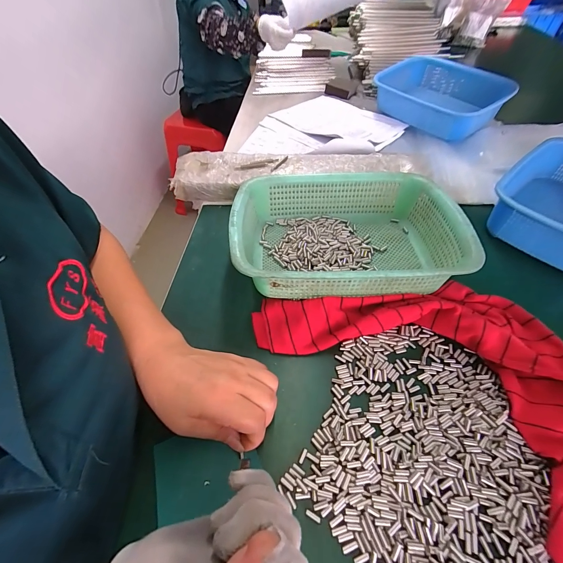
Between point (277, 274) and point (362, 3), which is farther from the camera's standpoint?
point (362, 3)

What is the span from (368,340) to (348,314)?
0.124ft

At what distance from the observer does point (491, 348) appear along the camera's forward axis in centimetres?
31.8

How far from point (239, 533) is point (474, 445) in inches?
9.17

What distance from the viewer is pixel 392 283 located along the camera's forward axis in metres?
0.347

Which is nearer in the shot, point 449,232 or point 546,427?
point 546,427

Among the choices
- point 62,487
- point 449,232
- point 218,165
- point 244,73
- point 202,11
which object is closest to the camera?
point 62,487

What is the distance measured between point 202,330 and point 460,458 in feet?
1.021

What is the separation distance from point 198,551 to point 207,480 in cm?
9.2

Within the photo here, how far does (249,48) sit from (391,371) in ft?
3.500

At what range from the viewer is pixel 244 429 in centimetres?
25.5

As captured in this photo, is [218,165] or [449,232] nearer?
[449,232]

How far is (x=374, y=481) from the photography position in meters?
0.262

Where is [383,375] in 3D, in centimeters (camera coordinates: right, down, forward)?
(11.4, 10.5, 32.7)

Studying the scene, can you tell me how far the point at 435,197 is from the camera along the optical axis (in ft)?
1.390

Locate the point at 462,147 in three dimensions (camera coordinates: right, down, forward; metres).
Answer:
(0.409, -0.303, 0.661)

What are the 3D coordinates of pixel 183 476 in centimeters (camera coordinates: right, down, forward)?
(-8.9, 17.8, 26.6)

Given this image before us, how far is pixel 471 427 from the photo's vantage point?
28.7cm

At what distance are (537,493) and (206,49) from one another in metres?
1.370

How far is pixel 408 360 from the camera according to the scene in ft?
1.111

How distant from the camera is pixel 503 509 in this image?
0.248 m

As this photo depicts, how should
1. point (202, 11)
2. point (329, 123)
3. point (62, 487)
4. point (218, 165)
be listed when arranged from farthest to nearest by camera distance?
1. point (202, 11)
2. point (329, 123)
3. point (218, 165)
4. point (62, 487)

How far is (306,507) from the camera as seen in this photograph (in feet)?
0.831
